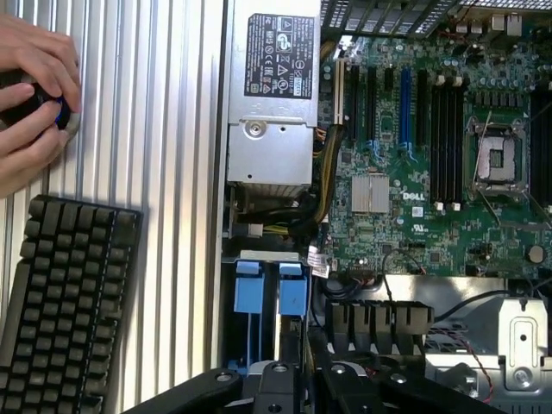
what depth is the spot at pixel [249, 163] at
Give it in cm. Digits only.
24.8
what depth is the spot at pixel [526, 399] at
Give it in cm. Digits only.
31.2
what depth is the spot at pixel [247, 78] at
Give it in cm. Digits only.
24.8
what depth is the spot at pixel [279, 22] at
Give it in cm. Digits only.
25.1
what depth is the spot at pixel [91, 359] at
Give it in cm. Digits only.
36.4
what depth is the spot at pixel [380, 286] at
Give it in cm. Digits only.
40.5
